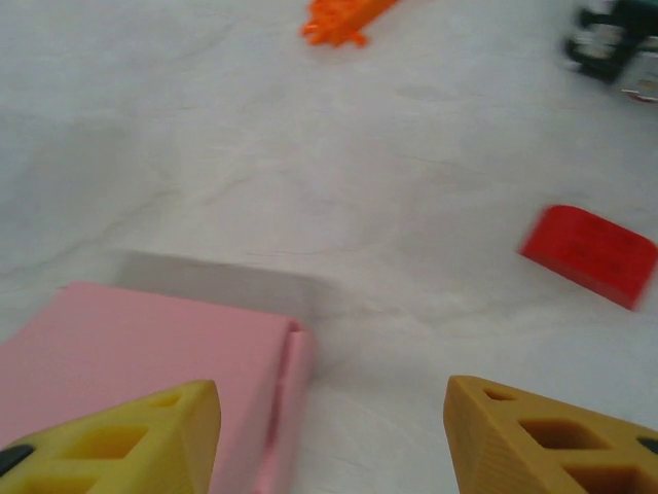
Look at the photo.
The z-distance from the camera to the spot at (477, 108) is 26.4 cm.
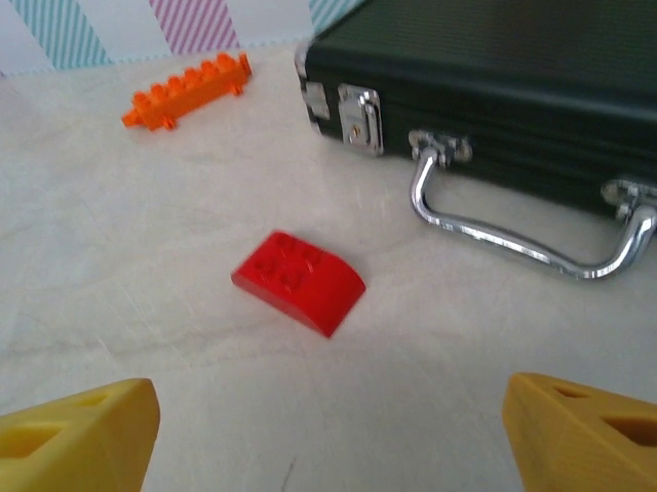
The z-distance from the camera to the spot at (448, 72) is 19.0 cm.
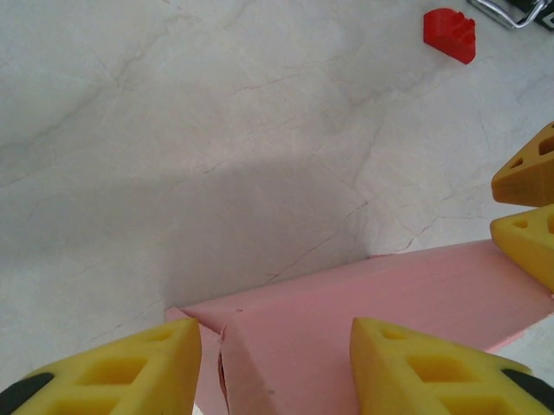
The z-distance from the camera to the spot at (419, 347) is 7.2 cm.
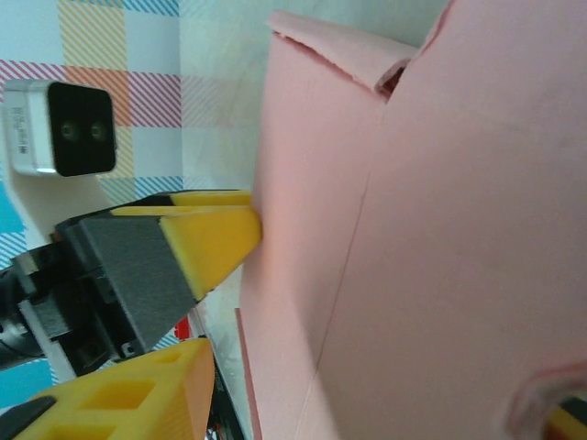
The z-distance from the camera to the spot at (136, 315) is 14.1 cm.
